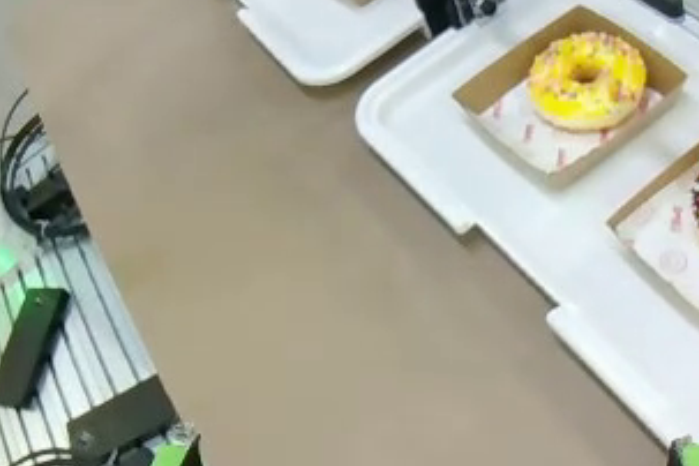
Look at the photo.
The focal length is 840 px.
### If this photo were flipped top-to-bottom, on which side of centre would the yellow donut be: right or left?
Right

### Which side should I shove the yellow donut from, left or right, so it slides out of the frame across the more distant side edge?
Right

